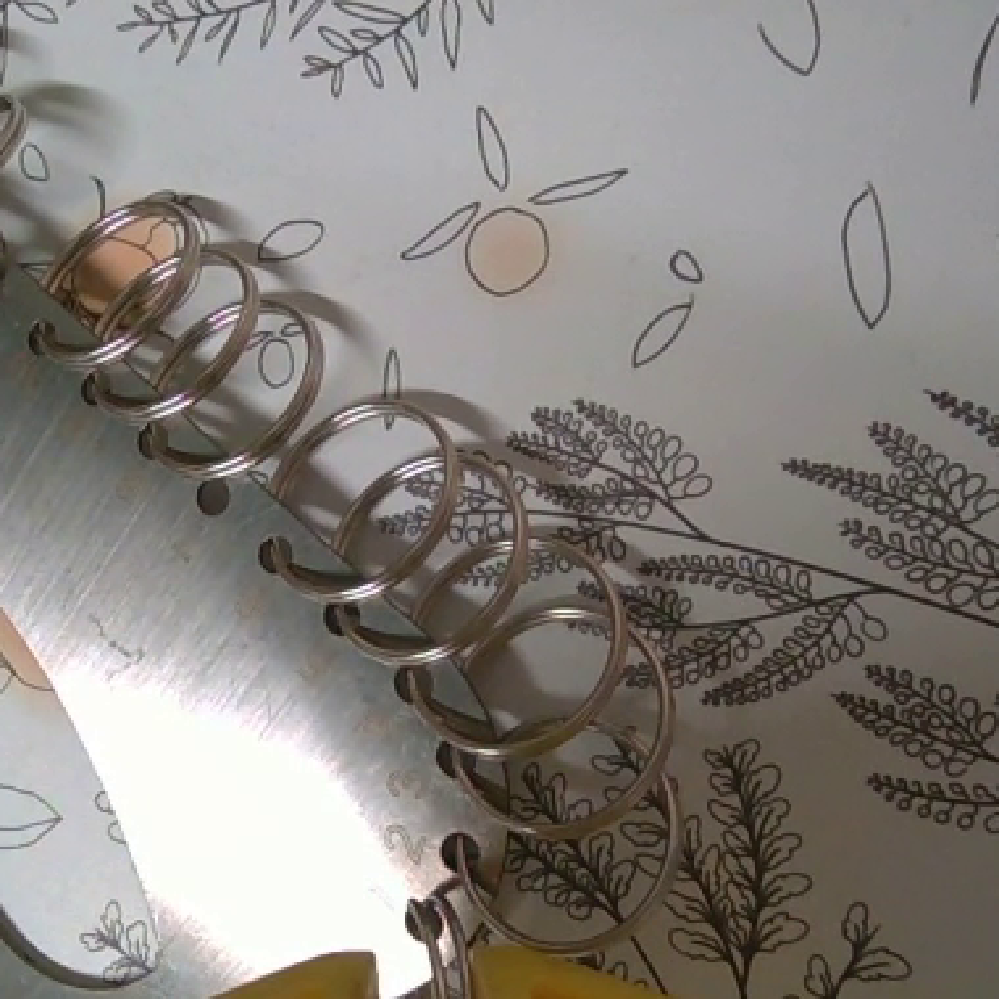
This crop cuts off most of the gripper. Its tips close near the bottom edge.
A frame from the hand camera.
the metal plate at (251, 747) relative to gripper	Left: 1.9 cm, up: 0.9 cm, forward: 2.7 cm.
